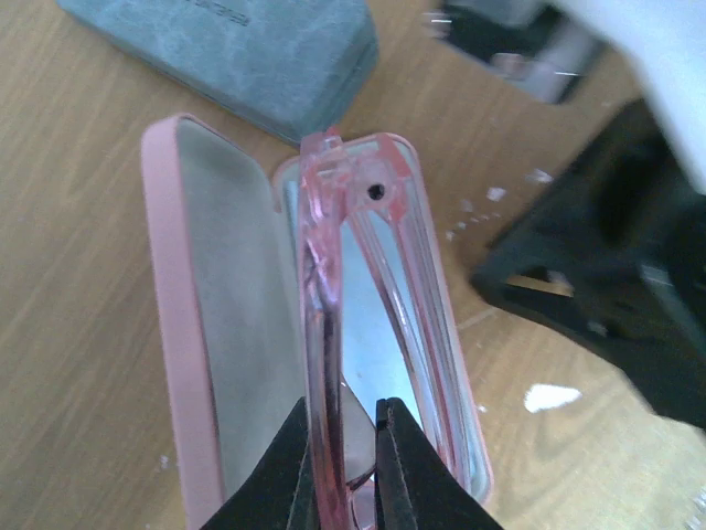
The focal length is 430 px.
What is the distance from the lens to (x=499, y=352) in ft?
0.617

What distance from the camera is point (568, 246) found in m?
0.106

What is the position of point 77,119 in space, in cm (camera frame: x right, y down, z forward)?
(-15.8, -8.7, 24.8)

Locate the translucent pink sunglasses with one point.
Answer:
[320,276]

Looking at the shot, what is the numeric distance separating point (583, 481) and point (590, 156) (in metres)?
0.131

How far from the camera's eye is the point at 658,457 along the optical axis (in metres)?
0.171

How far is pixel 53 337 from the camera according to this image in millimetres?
233

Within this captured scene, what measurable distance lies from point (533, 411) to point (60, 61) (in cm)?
32.0

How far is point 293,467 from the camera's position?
63mm

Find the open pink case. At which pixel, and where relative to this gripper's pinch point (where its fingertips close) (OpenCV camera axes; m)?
(188,331), offset (-0.050, -0.016, 0.034)

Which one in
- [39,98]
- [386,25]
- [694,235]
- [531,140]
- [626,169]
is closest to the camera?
[694,235]

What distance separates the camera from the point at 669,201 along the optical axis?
0.082 metres

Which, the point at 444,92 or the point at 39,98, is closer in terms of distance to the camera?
the point at 444,92

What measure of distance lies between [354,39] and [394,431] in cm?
16.8

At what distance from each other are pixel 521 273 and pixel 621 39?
0.252 ft

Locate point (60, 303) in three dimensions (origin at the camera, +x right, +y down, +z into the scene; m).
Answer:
(-0.160, 0.018, 0.235)

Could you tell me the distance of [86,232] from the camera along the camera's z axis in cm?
23.7

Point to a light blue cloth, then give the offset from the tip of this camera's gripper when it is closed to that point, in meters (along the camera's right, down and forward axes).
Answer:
(370, 320), offset (0.008, -0.011, 0.104)

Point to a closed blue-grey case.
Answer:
[243, 55]

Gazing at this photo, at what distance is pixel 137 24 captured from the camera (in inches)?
8.10

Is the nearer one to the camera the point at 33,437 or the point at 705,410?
the point at 705,410
